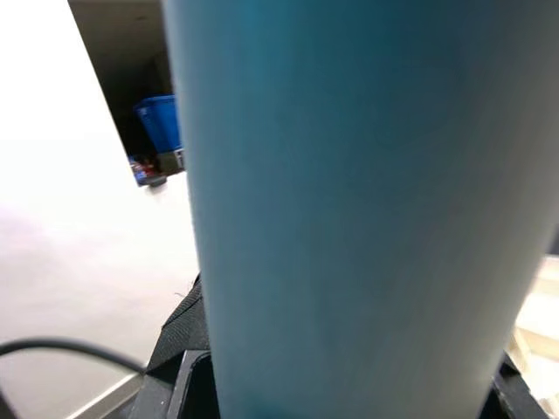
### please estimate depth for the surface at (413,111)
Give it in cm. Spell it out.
Four centimetres.

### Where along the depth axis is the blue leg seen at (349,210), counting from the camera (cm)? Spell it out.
Five centimetres.

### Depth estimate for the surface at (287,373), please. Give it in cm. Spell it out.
Six centimetres.

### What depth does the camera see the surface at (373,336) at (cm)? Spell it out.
Six centimetres.

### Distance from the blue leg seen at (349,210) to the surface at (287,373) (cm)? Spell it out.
Three centimetres.

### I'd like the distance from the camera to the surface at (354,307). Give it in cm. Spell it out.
Five centimetres.

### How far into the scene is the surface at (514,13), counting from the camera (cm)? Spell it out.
Four centimetres.

